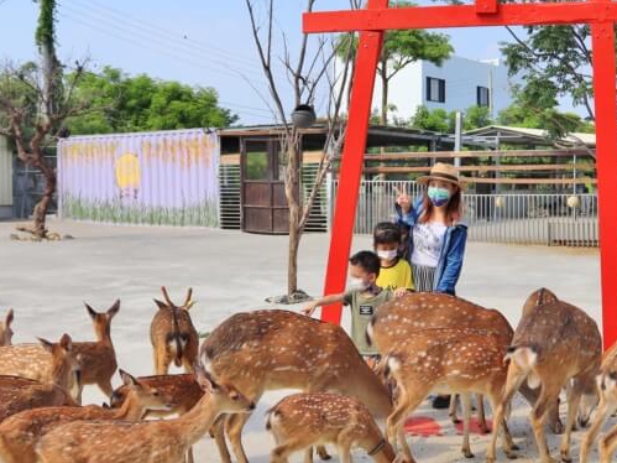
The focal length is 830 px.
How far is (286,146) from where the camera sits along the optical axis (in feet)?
38.3

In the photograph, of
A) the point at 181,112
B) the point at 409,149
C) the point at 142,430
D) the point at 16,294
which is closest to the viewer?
the point at 142,430

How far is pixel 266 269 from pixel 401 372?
32.1 feet

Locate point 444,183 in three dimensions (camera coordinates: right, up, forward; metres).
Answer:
(0.96, 0.33, 5.78)

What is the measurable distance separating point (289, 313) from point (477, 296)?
647 centimetres

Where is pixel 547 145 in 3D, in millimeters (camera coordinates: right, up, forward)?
(8272, 2975, 28156)

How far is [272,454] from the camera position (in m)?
4.03

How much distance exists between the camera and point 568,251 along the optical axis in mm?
16600

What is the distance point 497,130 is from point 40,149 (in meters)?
13.7

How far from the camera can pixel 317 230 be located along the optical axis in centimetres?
2207

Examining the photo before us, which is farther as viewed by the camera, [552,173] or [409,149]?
[409,149]

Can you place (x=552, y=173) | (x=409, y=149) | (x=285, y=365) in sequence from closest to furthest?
(x=285, y=365)
(x=552, y=173)
(x=409, y=149)

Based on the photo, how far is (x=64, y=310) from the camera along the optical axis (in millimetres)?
10152

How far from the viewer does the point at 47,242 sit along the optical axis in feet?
65.9

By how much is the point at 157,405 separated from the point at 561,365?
86.8 inches

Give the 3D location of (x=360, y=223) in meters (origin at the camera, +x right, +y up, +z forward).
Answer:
(1.32, 0.20, 20.85)

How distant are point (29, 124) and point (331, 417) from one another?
28.3 m

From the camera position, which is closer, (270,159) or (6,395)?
(6,395)

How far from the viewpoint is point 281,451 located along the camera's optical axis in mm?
4016

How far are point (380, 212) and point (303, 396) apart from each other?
16.4 metres

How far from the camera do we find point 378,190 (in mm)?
20515

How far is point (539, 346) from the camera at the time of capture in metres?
4.50

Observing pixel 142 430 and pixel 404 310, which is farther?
pixel 404 310
